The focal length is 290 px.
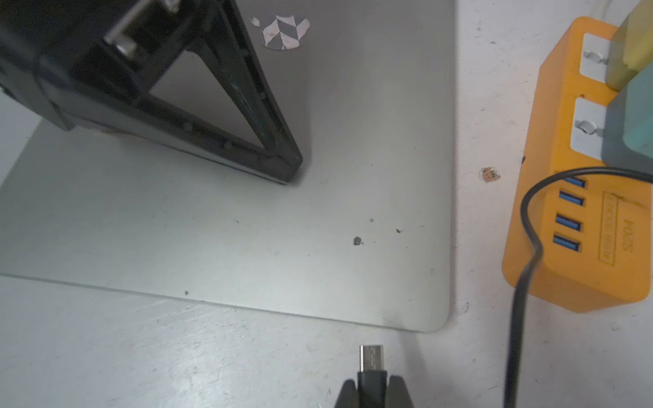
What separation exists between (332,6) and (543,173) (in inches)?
6.87

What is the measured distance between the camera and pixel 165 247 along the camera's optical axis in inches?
5.81

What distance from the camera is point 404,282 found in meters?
0.134

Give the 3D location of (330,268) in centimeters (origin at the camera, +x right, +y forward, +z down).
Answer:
(0.3, 13.8, 3.0)

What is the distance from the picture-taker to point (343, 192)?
0.153 meters

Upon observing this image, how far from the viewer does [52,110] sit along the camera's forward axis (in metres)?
0.103

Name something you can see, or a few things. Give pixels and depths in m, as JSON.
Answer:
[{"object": "orange power strip", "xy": [581, 248], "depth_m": 0.115}, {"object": "white table", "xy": [101, 385], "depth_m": 0.127}, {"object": "laptop", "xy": [234, 229], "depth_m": 0.148}]

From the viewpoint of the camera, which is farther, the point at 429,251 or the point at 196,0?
the point at 429,251

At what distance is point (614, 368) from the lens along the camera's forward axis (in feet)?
0.397

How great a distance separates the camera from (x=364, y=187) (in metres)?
0.154

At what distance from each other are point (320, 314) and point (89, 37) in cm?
11.7

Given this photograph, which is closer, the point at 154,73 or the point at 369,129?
the point at 154,73

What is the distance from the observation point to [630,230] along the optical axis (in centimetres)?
11.7

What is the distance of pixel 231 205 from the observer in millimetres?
152

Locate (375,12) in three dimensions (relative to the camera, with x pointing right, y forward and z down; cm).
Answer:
(3.6, 21.5, -12.7)

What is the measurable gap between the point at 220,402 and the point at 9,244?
0.127 metres

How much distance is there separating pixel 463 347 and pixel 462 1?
242 mm

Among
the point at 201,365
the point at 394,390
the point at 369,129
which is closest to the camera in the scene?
the point at 394,390
